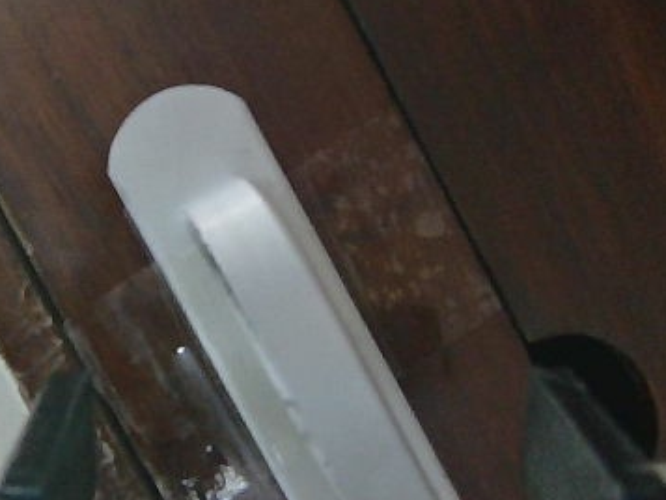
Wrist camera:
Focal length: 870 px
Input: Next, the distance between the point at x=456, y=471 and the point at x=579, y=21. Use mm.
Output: Estimated: 96 millimeters.
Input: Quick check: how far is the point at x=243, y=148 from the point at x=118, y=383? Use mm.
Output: Somewhere around 52 millimeters.
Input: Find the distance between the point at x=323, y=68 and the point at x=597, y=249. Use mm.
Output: 69 millimeters or so.
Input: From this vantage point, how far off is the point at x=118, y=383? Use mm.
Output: Estimated at 170 millimeters.
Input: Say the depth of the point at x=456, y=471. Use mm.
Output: 186 millimeters or so.
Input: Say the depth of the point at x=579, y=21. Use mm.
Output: I'd say 185 millimeters.
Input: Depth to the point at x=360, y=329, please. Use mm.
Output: 150 millimeters or so.
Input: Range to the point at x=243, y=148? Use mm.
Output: It's about 166 millimeters away.
